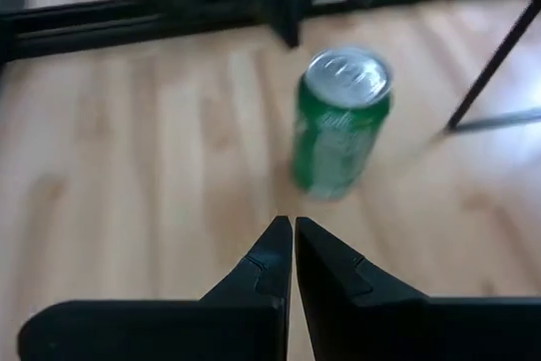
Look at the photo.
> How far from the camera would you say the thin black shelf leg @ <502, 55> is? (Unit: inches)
9.8 in from the camera.
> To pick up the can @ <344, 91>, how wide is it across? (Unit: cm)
I'd say 5.7 cm.
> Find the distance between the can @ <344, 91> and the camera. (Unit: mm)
Roughly 199 mm.
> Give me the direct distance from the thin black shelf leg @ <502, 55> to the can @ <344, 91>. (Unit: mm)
About 151 mm apart.
